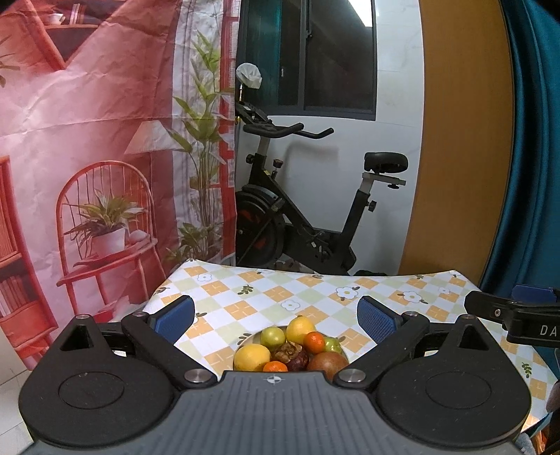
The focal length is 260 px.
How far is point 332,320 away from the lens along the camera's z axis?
0.540m

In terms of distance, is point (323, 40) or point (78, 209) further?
point (323, 40)

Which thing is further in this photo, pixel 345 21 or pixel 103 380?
pixel 345 21

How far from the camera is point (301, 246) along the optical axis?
1401mm

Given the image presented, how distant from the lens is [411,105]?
1126 mm

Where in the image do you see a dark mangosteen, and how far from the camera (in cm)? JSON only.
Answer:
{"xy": [292, 354], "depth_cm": 37.0}

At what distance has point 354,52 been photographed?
1.261m

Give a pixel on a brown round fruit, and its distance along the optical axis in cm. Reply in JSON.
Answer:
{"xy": [327, 362], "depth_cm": 35.3}

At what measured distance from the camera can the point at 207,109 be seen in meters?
1.060

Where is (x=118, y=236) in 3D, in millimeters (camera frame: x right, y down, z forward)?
(-576, -1, 840)

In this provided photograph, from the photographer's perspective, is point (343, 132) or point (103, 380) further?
point (343, 132)

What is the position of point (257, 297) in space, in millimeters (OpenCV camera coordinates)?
(-43, 145, 614)

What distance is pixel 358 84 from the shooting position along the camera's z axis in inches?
51.87

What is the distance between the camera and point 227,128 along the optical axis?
3.947ft

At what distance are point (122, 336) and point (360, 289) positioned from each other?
25.23 inches

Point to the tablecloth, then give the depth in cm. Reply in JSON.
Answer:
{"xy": [315, 294], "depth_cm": 63.0}

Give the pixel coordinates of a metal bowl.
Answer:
(249, 341)

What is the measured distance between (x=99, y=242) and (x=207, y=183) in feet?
1.896

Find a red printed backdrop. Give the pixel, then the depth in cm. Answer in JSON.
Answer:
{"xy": [88, 158], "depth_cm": 66.1}

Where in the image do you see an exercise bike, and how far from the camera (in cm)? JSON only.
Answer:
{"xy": [320, 244], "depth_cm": 113.9}

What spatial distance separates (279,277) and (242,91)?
152.2 cm

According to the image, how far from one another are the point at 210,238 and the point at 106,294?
0.588 meters

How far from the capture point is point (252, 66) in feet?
5.084
